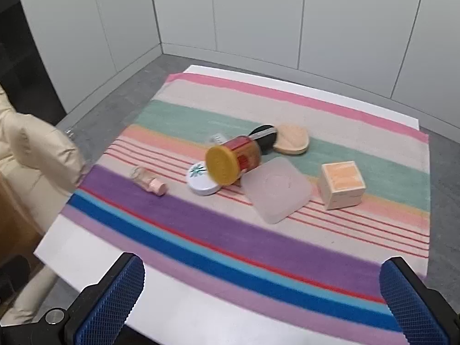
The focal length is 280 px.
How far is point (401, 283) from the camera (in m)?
0.087
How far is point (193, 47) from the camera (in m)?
1.484
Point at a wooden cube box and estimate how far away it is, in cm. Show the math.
Position in the image: (343, 185)
Opposite edges: (337, 162), (345, 207)
Size in the image = √((345 - 337)² + (207 - 162)²) = 46 px
True size ≈ 6.5 cm
Distance from the camera = focal length · true size / size in the image = 280 · 6.5 / 46 = 39.6 cm
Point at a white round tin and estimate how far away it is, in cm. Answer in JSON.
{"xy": [204, 184], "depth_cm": 40.4}
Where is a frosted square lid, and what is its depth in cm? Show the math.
Position in the image: (277, 188)
Opposite edges: (252, 204), (301, 172)
Size in the image = √((301 - 252)² + (204 - 172)²) = 59 px
True size ≈ 8.3 cm
Distance from the camera = focal length · true size / size in the image = 280 · 8.3 / 59 = 39.4 cm
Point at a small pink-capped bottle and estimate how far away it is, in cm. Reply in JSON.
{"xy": [149, 180], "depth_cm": 40.5}
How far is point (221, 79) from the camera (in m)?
0.601
